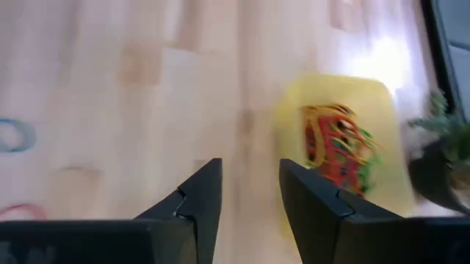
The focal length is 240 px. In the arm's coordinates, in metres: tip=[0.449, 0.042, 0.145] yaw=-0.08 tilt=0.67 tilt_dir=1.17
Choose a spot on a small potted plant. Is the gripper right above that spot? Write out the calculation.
Small potted plant: pixel (439, 171)
Where the gripper would land: (208, 185)
Error right in the picture ~ 0.276 m
Error up in the picture ~ 0.018 m
Picture right, in the arm's axes = (cos(yaw), sin(yaw)) = (cos(-0.08), sin(-0.08)) = (0.997, -0.080)
Picture up, in the arm's axes = (-sin(yaw), cos(yaw)) = (0.080, 0.997)
Move = error right * picture right + error up * picture up = 0.276 * (0.997, -0.080) + 0.018 * (0.080, 0.997) = (0.277, -0.004) m
Target = tip + move = (0.449, 0.042) + (0.277, -0.004) = (0.726, 0.038) m
Length of the move = sqrt(0.277**2 + (-0.004)**2) = 0.277 m
Lined up (within 0.02 m)? 0.277 >= 0.02, so no
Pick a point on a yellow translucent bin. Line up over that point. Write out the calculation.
Yellow translucent bin: pixel (317, 90)
Where the gripper would land: (208, 185)
Error right in the picture ~ 0.119 m
Error up in the picture ~ 0.108 m
Picture right, in the arm's axes = (cos(yaw), sin(yaw)) = (cos(-0.08), sin(-0.08)) = (0.997, -0.080)
Picture up, in the arm's axes = (-sin(yaw), cos(yaw)) = (0.080, 0.997)
Move = error right * picture right + error up * picture up = 0.119 * (0.997, -0.080) + 0.108 * (0.080, 0.997) = (0.127, 0.098) m
Target = tip + move = (0.449, 0.042) + (0.127, 0.098) = (0.576, 0.140) m
Length of the move = sqrt(0.127**2 + 0.098**2) = 0.160 m
Lined up already (within 0.02 m)? 0.160 >= 0.02, so no
